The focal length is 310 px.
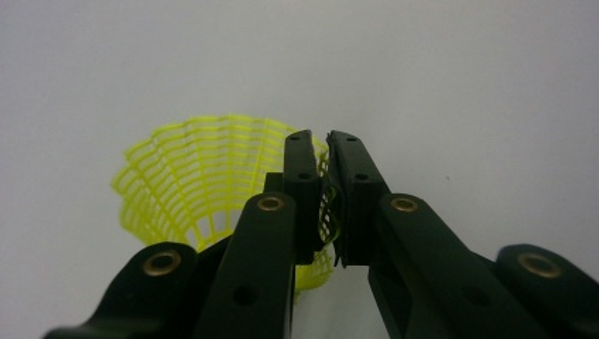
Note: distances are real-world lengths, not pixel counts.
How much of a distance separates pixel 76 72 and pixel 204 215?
0.147 metres

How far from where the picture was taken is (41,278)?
0.518 ft

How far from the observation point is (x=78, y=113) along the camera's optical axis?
0.193 meters

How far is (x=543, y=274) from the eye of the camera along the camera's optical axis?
0.190 feet

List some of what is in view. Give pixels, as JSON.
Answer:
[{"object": "held shuttlecock", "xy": [194, 181]}]

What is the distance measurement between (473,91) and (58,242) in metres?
0.229

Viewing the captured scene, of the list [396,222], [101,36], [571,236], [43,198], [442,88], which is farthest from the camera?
[101,36]

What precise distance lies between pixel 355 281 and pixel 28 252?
0.174 metres

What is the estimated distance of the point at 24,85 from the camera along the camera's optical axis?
0.211m

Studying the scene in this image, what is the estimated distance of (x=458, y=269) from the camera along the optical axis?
57mm

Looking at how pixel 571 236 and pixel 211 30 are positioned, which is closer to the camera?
pixel 571 236

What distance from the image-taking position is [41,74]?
0.212 metres

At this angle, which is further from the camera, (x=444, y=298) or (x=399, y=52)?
(x=399, y=52)

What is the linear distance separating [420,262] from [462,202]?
8.8 centimetres

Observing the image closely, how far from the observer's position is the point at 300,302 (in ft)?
0.430

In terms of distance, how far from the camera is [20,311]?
15.4cm

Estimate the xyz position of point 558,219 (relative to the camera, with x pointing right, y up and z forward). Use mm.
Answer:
(105, -20, 124)

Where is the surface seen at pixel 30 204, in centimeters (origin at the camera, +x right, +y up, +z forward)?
(-15.5, -2.0, 17.5)
